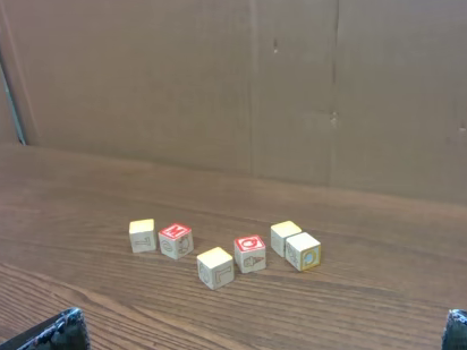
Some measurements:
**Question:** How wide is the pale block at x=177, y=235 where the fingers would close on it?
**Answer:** Approximately 3.9 cm

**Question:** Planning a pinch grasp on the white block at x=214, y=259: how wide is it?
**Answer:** Approximately 4.0 cm

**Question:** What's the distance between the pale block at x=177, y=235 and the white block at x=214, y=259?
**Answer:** Approximately 7.4 cm

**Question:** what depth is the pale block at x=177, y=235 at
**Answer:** Approximately 45.1 cm

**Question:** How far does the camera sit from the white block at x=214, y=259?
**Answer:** Approximately 40.2 cm

